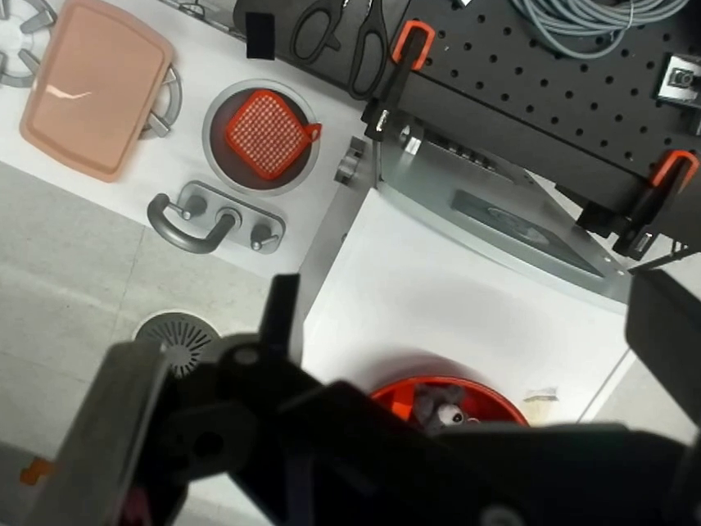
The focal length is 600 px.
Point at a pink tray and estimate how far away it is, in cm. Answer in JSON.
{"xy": [99, 88], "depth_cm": 80.9}
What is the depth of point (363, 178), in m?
0.567
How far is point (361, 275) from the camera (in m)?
0.480
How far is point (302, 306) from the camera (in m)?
0.524
